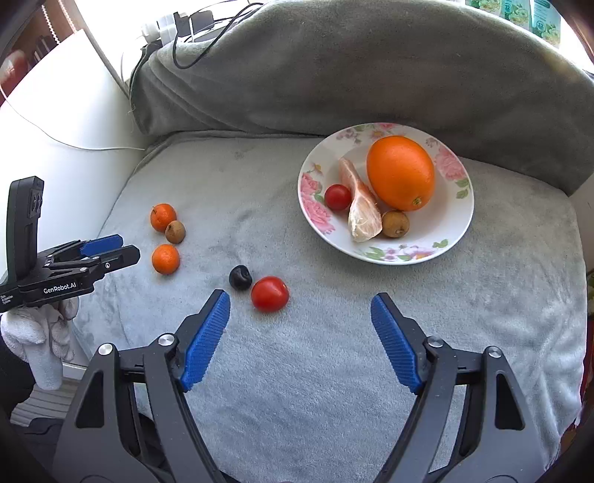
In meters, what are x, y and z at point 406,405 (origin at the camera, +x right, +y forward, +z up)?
(0.085, 0.128, -0.136)

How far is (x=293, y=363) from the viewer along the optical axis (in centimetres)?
16.9

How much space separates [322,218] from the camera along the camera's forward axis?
207 mm

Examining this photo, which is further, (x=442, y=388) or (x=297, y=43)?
(x=297, y=43)

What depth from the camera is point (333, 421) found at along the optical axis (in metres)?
0.137

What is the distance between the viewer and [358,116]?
249mm

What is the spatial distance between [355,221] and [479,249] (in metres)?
0.143

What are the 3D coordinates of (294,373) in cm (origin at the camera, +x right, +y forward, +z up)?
(-0.3, 16.5, -11.6)

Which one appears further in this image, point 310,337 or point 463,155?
point 463,155

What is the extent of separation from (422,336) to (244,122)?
36.0 cm

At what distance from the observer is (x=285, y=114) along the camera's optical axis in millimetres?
282

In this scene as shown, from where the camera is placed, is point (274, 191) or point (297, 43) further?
point (274, 191)

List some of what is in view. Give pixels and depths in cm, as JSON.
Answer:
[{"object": "dark fruit", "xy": [240, 276], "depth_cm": 20.8}, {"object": "red tomato", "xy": [270, 293], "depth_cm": 18.6}]

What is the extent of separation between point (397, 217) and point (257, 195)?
0.165 meters

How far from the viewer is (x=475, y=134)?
0.192 metres

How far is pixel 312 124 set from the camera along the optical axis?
0.282 meters

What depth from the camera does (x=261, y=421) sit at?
0.147 metres

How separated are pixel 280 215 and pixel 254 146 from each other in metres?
0.141
